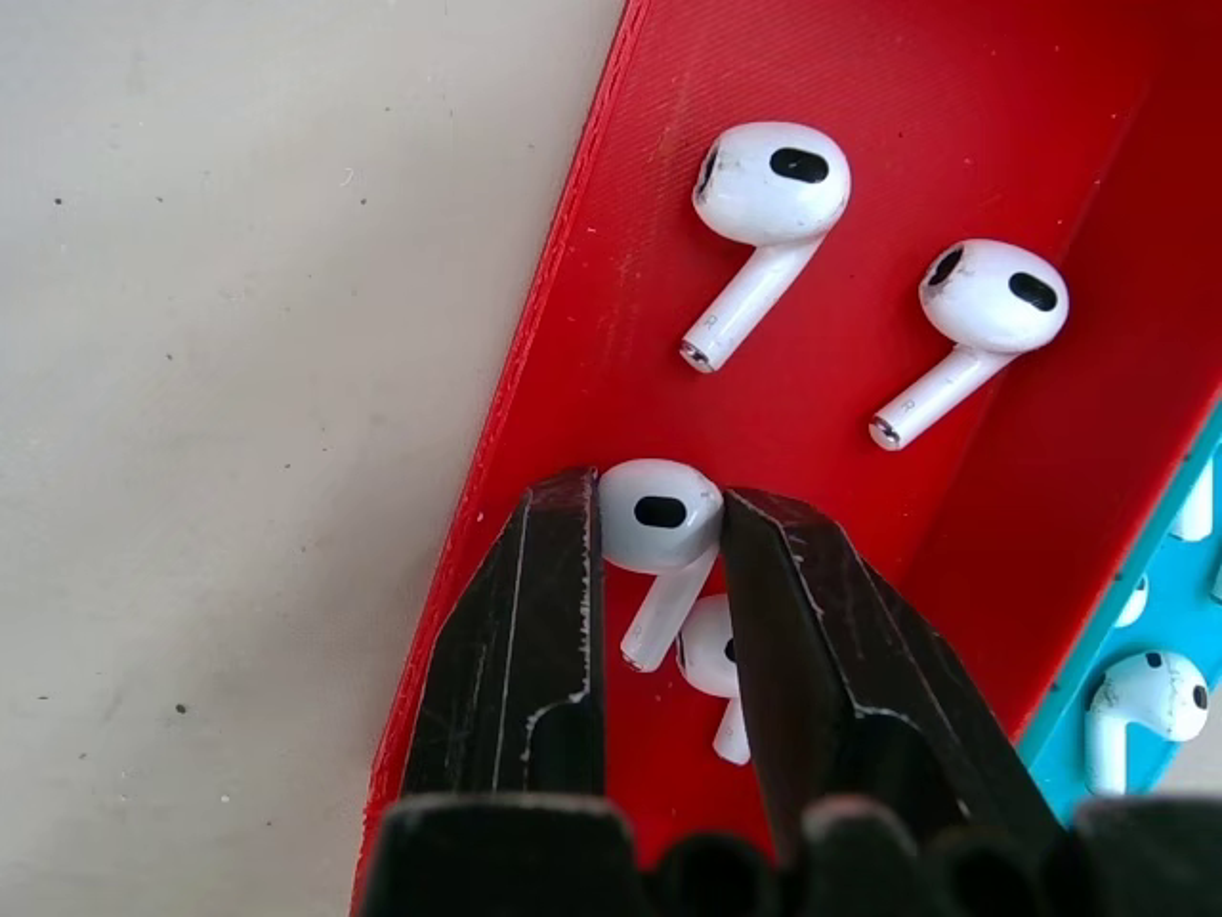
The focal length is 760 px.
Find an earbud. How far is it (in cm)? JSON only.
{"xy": [770, 191], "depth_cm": 8.6}
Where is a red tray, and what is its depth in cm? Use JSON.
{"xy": [1045, 125], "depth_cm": 10.0}
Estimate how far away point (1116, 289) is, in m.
0.10
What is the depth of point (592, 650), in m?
0.06
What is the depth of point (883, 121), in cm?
9.6
